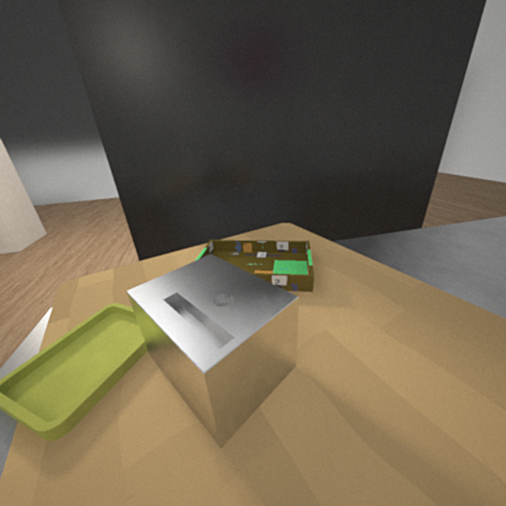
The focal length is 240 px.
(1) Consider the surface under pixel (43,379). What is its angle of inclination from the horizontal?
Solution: 0 degrees.
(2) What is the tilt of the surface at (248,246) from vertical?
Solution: 3 degrees.
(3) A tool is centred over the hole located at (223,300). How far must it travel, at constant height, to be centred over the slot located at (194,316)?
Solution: 0.023 metres.
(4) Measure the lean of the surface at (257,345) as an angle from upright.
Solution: 0 degrees.
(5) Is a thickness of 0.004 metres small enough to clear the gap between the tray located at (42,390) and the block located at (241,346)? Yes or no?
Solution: Yes.
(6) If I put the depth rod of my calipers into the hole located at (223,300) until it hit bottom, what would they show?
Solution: 0.008 metres.
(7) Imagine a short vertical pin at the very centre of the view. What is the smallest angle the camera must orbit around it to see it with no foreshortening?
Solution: 27 degrees.
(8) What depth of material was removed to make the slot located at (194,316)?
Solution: 0.012 metres.
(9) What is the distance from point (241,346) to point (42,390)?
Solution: 0.179 metres.
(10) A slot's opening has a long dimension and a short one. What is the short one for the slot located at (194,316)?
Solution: 0.012 metres.
